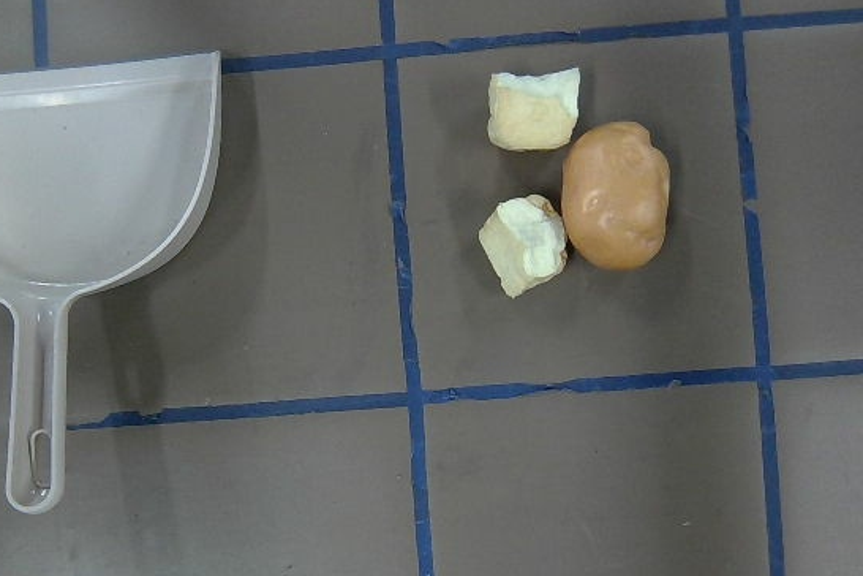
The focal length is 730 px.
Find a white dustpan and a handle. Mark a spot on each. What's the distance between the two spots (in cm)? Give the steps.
White dustpan: pixel (38, 189), depth: about 50.7 cm
Handle: pixel (35, 453), depth: about 43.6 cm
Difference across the image: about 17.7 cm
Depth difference = 50.7 - 43.6 = 7.1 cm
Total distance = sqrt(difference across the image^2 + depth difference^2) = sqrt(17.7^2 + 7.1^2) = 19.1 cm
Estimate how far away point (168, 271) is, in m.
0.51
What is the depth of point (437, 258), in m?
0.50
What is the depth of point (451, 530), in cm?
50.1
